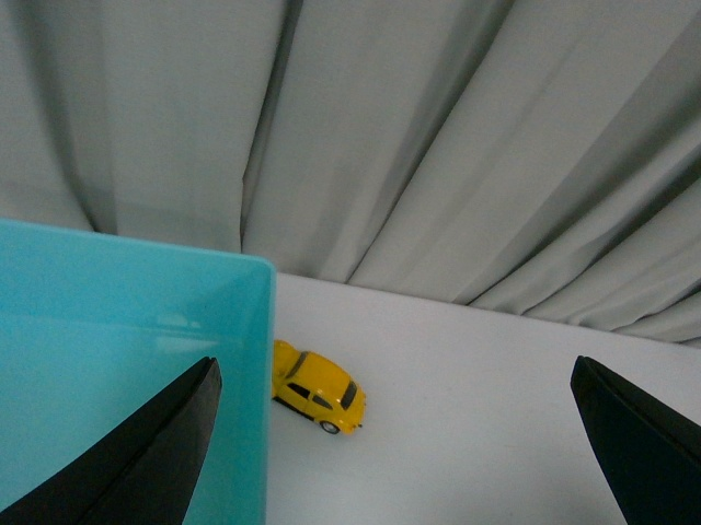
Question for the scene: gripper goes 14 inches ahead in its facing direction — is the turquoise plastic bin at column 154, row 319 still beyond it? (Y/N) N.
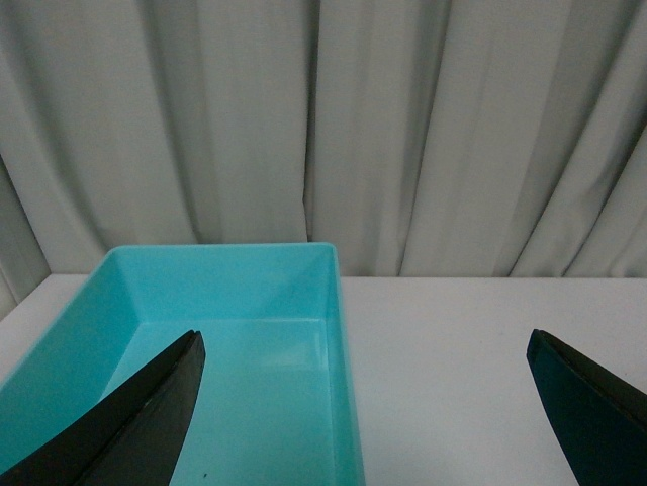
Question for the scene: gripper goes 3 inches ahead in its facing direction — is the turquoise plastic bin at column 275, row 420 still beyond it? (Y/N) Y.
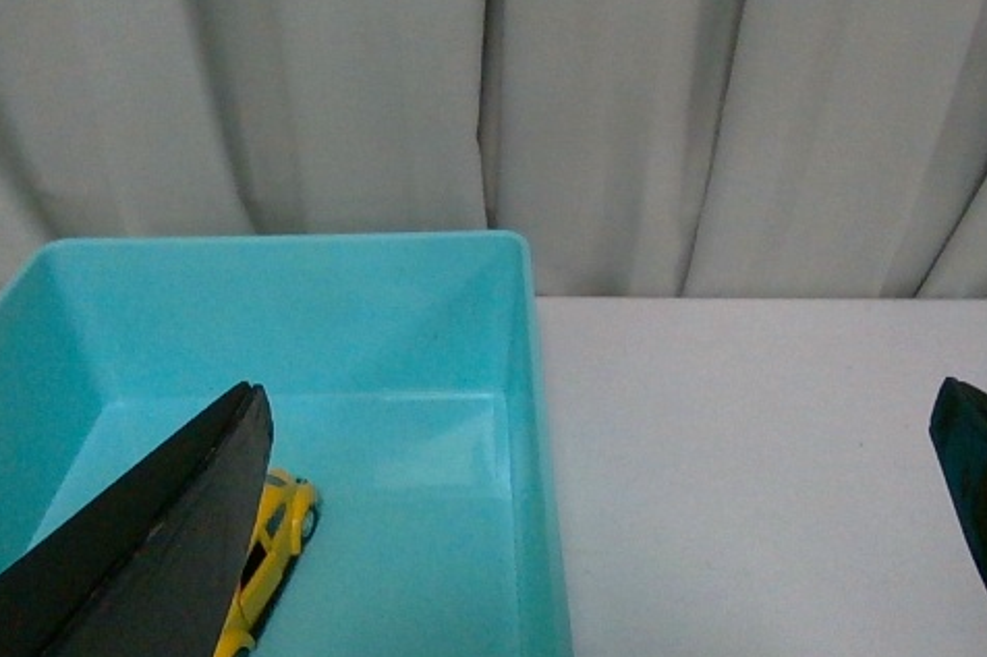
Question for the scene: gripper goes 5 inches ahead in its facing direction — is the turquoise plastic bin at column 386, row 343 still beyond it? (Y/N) Y.
